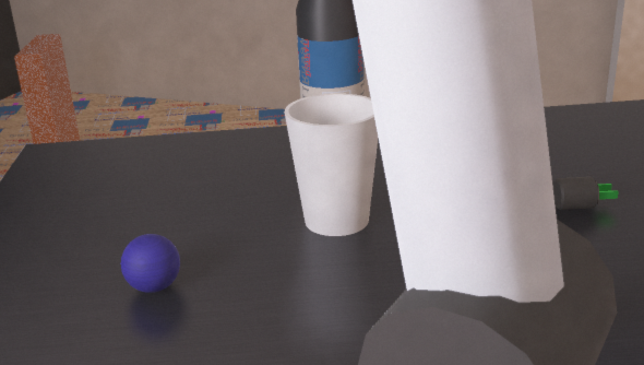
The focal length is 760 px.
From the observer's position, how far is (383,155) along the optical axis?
25.4 centimetres

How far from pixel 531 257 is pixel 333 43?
0.45 metres

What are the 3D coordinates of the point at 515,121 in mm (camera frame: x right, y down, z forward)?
(58, -18, 229)

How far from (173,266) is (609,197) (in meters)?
0.34

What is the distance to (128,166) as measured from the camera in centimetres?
71.9

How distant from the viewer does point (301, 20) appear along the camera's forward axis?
2.180ft

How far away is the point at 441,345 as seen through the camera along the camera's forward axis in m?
0.24

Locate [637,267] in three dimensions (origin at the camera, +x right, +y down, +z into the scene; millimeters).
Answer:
(217, 58, 524)

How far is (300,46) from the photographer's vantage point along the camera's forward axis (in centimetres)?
67.8

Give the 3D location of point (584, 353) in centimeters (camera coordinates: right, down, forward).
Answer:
(8.8, 5.7, 25.5)

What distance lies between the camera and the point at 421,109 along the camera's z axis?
0.23 m

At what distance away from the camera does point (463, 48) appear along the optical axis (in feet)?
0.71

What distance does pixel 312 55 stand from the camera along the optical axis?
0.67 metres

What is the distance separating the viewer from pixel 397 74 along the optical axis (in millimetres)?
228
